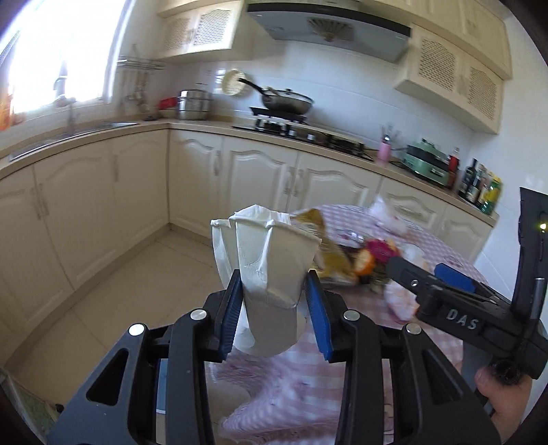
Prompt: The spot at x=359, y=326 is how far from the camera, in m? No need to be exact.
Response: 0.07 m

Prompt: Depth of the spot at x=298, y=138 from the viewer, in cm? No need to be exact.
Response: 101 cm

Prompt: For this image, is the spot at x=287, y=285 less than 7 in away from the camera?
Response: Yes

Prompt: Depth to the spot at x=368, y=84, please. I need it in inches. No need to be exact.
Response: 44 in

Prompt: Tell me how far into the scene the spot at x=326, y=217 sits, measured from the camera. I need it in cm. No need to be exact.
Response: 45 cm

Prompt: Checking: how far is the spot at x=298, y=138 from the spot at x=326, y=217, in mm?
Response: 693 mm

